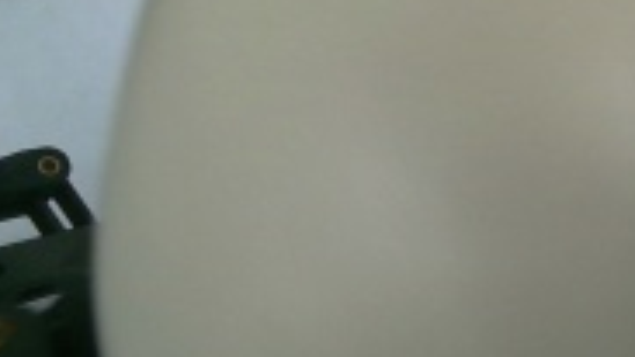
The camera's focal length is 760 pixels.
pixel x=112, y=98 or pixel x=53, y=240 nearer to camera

Pixel x=53, y=240.

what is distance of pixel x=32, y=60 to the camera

30.5 cm.

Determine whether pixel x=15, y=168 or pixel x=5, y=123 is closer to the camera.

Pixel x=15, y=168.

